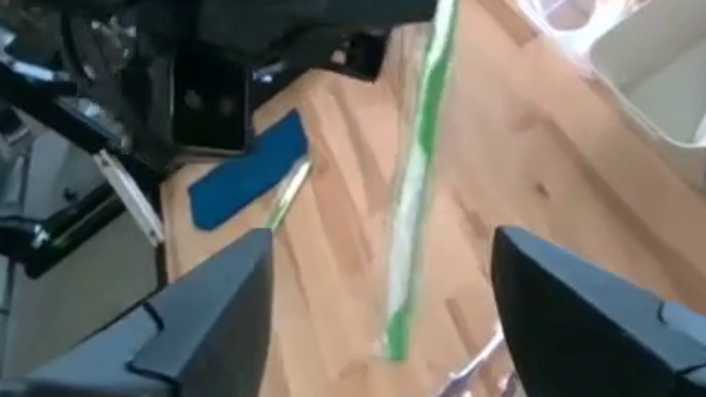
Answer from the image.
(1) How far away does the surface at (296, 151) sit from the point where this was shot? No need to be exact. Tell me briefly.
Solution: Roughly 753 millimeters.
(2) I need to know which is nearer the camera, the surface at (239, 230) or the surface at (260, 26). Tell me briefly.
Solution: Going with the surface at (260, 26).
(3) Does the surface at (405, 109) or the surface at (517, 350) sit farther from the camera? Answer in a sentence.
Solution: The surface at (405, 109) is the more distant one.
